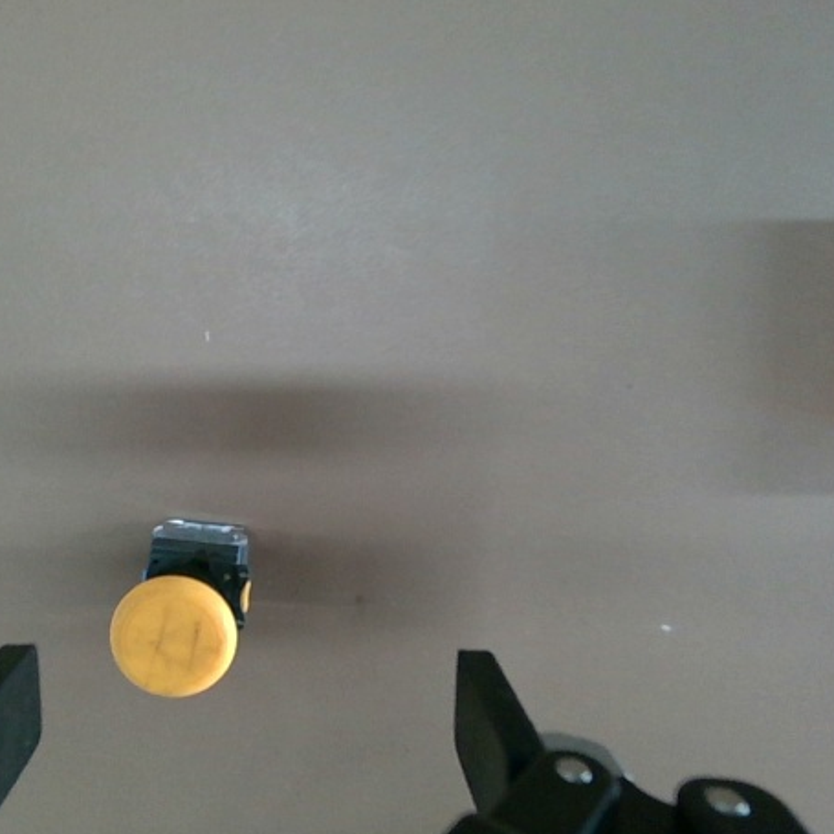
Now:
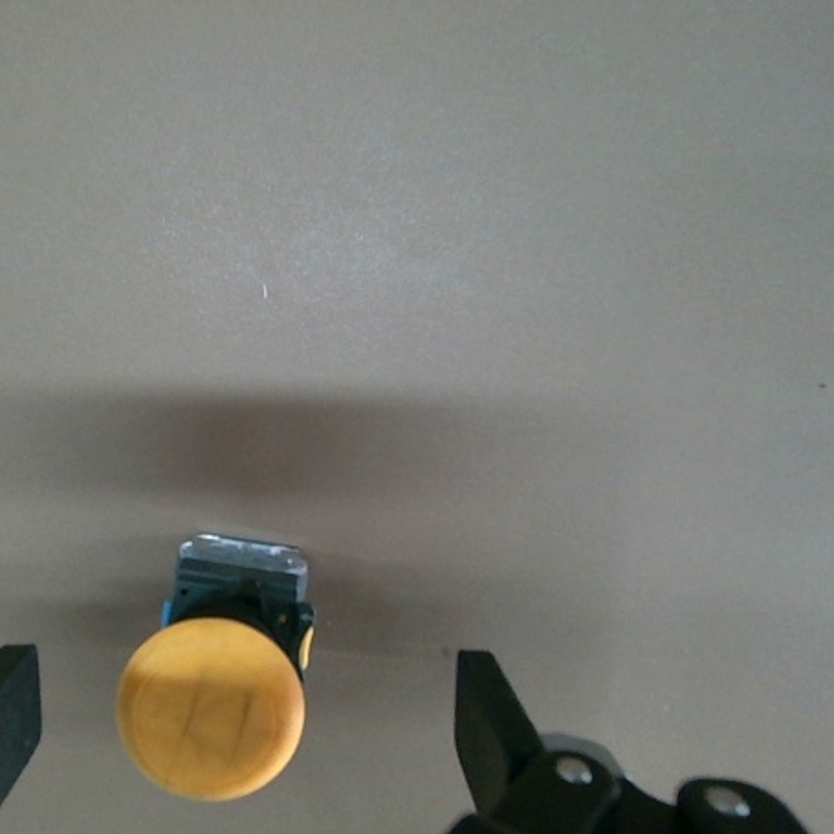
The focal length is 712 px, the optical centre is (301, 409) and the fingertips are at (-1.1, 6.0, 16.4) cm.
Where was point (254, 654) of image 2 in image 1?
[200, 597]
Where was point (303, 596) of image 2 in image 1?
[243, 561]
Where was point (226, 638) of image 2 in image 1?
[181, 588]
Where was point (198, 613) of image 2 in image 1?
[164, 573]
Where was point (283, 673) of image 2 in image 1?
[220, 608]
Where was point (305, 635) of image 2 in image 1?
[244, 587]
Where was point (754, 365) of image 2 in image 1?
[577, 372]
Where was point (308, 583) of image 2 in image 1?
[249, 552]
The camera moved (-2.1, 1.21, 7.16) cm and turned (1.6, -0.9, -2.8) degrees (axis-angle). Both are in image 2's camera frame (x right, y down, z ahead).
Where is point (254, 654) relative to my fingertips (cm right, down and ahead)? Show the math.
Same point in image 1: (200, 597)
Lens distortion: small
Without the rotation = (200, 597) rotated by (-1.6, 0.9, 2.8) degrees = (201, 613)
Shift in x = 201 − 254 = -53 px
Pixels from centre = 201 − 301 = -100 px
Depth = (focal length × move right − pixels from centre × move ahead) / shift = (712 × (-2.1) − (-100) × 7.16) / (-53) = (-1495.2 − (-716)) / (-53) = -779.2 / (-53) = 14.7 cm
Right of the camera = (x − centre x) × depth / focal length = (254 − 301) × 14.7 / 712 = -1.0 cm
Down from the camera = (y − centre y) × depth / focal length = (654 − 409) × 14.7 / 712 = 5.1 cm
Offset = (right, down, depth) − fingertips = (-1.0, 5.1, 14.7) − (-1.1, 6.0, 16.4) = (0.1, -0.9, -1.7) cm
If I closed now, would that point be between the fingertips? maybe
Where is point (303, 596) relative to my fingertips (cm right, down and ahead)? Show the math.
Same point in image 1: (243, 561)
Lens distortion: small
Without the rotation = (243, 561) rotated by (-1.6, 0.9, 2.8) degrees = (246, 579)
Shift in x = 246 − 303 = -57 px
Pixels from centre = 246 − 301 = -55 px
Depth = (focal length × move right − pixels from centre × move ahead) / shift = (712 × (-2.1) − (-55) × 7.16) / (-57) = (-1495.2 − (-393.8)) / (-57) = -1101.4 / (-57) = 19.3 cm
Right of the camera = (x − centre x) × depth / focal length = (303 − 301) × 19.3 / 712 = 0.1 cm
Down from the camera = (y − centre y) × depth / focal length = (596 − 409) × 19.3 / 712 = 5.1 cm
Offset = (right, down, depth) − fingertips = (0.1, 5.1, 19.3) − (-1.1, 6.0, 16.4) = (1.2, -0.9, 2.9) cm
If I closed now, would that point be between the fingertips? no
